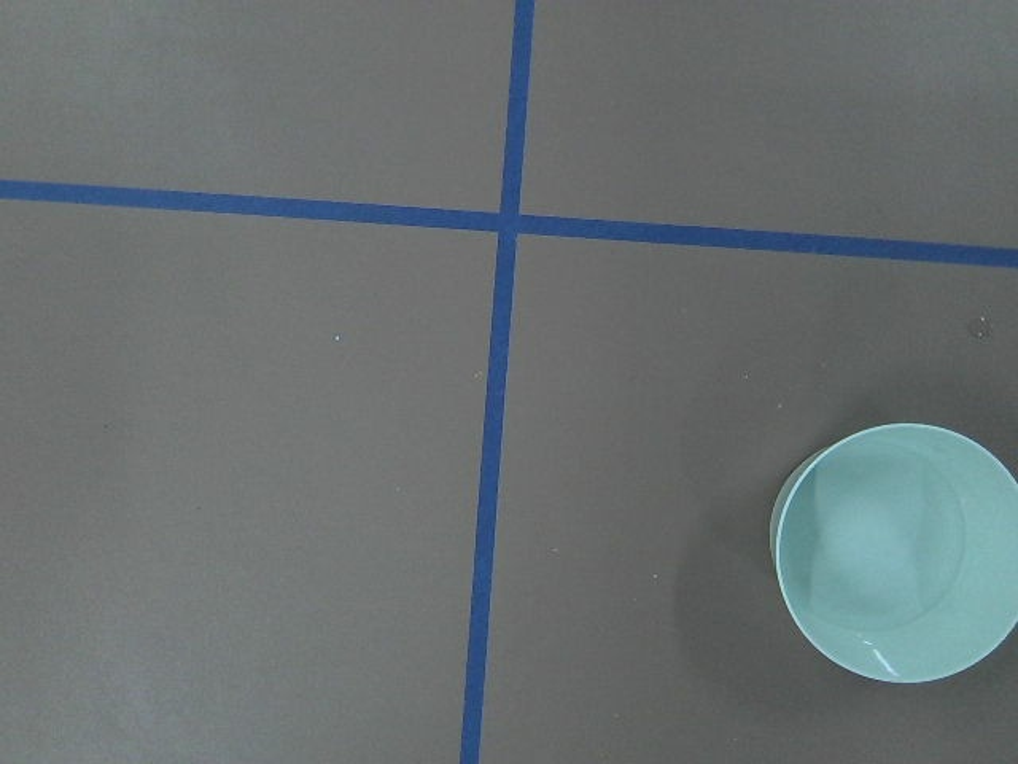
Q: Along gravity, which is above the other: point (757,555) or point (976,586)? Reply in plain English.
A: It's point (976,586).
